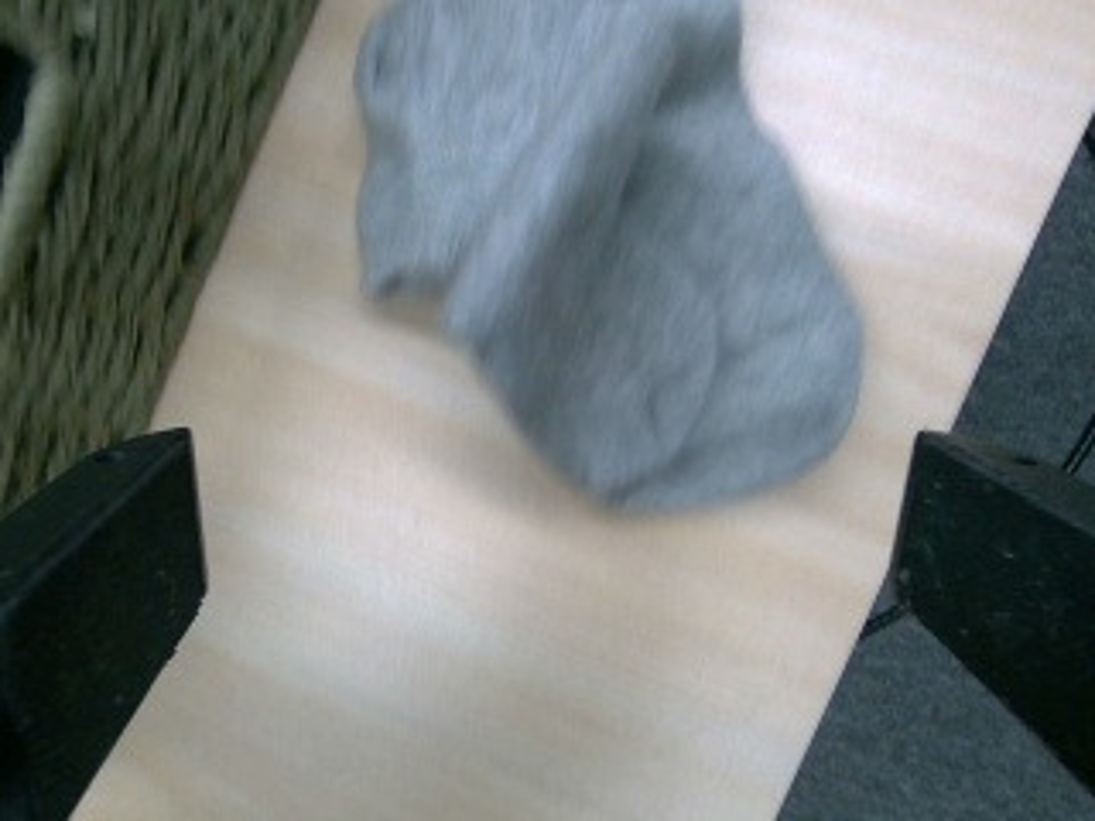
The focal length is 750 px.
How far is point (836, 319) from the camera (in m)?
0.169
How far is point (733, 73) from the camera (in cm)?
16.4
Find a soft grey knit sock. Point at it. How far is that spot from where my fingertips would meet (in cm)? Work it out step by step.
Where the fingertips would meet: at (535, 467), depth ≈ 11.2 cm
Soft grey knit sock: at (583, 200), depth ≈ 15.0 cm
Forward = object depth - fingertip depth = 15.0 - 11.2 = 3.8 cm
Right of the fingertips ≈ 1.3 cm
Down from the fingertips ≈ -5.1 cm
Total distance = √(forward² + right² + down²) = √(3.8² + 1.3² + (-5.1)²) = 6.5 cm
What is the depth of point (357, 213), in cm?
18.6
